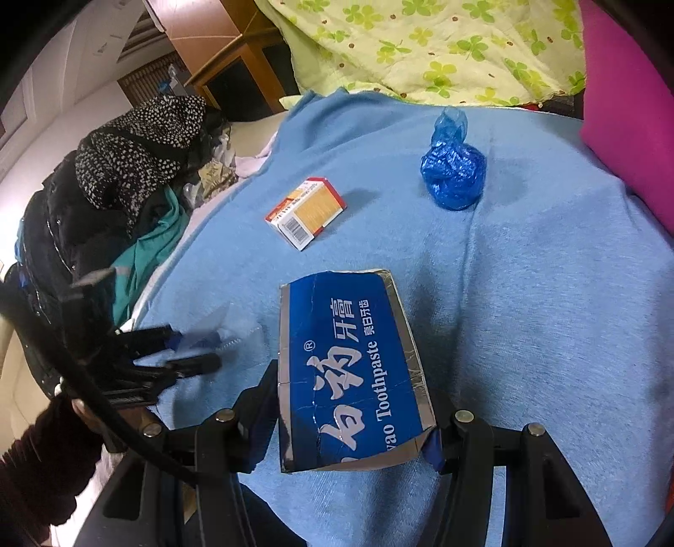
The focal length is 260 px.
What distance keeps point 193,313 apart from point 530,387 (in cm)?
37.0

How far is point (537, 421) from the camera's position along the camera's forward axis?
0.11 meters

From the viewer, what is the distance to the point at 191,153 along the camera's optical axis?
64.2cm

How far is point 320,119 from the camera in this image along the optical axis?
1.635ft

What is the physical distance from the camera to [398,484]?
120 millimetres

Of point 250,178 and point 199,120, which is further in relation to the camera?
point 199,120

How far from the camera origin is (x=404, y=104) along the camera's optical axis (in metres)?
0.49

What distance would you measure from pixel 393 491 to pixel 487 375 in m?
0.09

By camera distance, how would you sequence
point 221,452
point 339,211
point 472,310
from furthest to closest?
1. point 339,211
2. point 472,310
3. point 221,452

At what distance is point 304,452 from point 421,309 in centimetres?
13.7

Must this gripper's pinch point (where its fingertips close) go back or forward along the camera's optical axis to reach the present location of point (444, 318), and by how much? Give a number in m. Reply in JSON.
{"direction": "forward", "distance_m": 0.040}

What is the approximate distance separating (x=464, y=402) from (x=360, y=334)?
0.301 ft

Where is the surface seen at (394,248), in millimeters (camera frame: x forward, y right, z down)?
(229, 48, -44)

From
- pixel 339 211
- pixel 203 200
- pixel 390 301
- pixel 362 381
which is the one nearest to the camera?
pixel 362 381

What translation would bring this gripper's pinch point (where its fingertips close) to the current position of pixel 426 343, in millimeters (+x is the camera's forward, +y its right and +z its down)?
(37, 57, -5)

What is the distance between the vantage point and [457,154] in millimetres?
196

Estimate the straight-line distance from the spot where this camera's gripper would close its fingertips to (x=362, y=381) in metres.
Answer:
0.04

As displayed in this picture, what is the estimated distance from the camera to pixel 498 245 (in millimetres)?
182

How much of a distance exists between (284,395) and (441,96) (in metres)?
0.77

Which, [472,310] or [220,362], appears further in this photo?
[220,362]

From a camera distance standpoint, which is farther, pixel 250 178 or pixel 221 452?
pixel 250 178

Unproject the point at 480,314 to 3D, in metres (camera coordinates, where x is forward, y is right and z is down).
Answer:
(0.160, 0.096, 0.013)

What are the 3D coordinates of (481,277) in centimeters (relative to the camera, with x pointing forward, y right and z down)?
(17.3, 10.5, -1.4)

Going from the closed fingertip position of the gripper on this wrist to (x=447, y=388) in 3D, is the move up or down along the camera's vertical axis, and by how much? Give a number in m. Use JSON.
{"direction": "down", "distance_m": 0.021}

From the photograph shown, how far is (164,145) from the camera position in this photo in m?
0.58

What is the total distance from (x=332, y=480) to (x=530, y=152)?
16.87 inches

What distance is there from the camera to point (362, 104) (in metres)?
0.48
